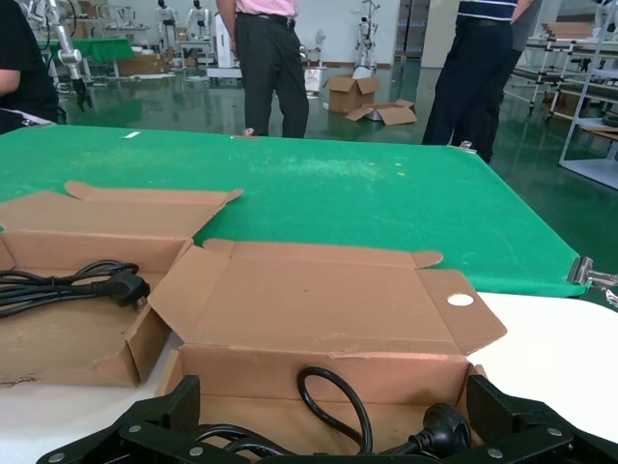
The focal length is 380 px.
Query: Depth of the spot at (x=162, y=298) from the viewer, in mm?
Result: 338 mm.
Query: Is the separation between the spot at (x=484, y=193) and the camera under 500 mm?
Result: No.
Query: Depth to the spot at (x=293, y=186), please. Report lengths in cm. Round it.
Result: 70 cm.
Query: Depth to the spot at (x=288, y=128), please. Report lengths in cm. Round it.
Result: 207 cm.
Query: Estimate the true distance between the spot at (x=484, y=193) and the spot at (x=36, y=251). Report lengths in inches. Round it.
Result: 27 in.
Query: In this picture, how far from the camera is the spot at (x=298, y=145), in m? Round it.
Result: 0.91 m.
